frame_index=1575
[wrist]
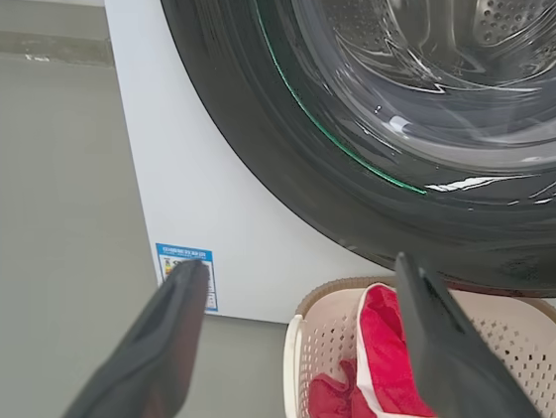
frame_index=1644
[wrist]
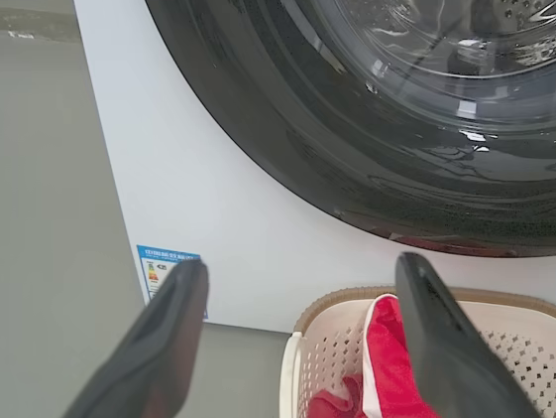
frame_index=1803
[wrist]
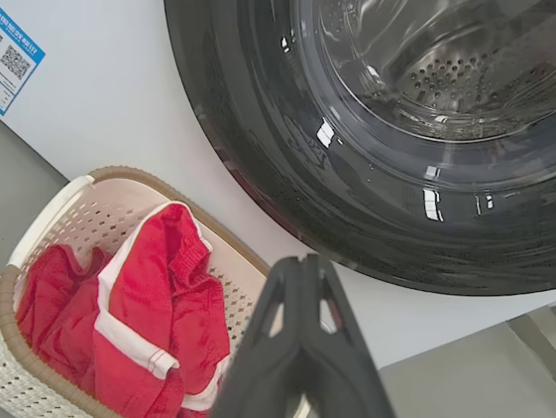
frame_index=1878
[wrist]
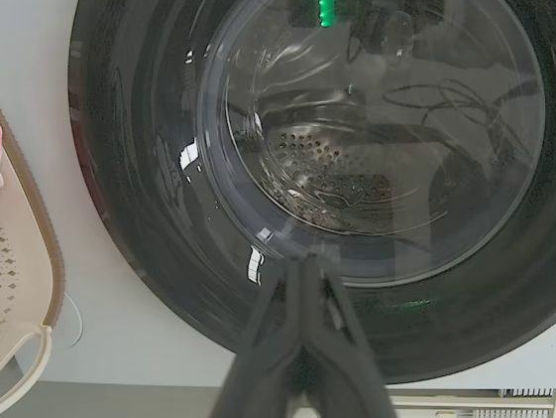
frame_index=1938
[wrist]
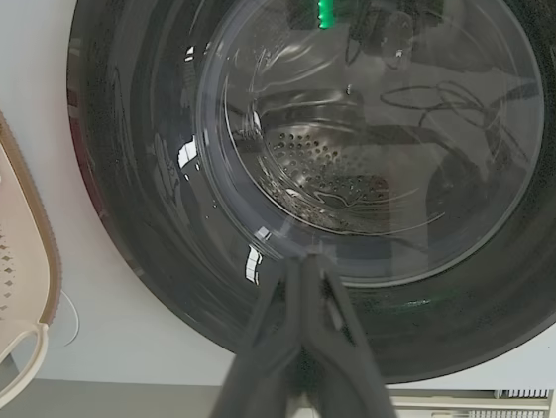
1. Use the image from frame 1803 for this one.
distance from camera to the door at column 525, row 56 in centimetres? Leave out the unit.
40.1
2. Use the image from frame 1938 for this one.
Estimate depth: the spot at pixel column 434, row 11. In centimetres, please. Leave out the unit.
40.9
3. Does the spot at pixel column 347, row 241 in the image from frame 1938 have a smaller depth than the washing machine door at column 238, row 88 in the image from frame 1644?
No
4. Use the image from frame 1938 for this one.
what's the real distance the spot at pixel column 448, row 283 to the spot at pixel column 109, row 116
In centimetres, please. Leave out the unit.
35.0
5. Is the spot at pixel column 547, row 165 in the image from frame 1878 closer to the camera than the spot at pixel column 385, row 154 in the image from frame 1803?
Yes
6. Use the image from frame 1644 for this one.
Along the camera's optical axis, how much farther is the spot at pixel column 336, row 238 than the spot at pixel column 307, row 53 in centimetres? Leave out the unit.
12.2
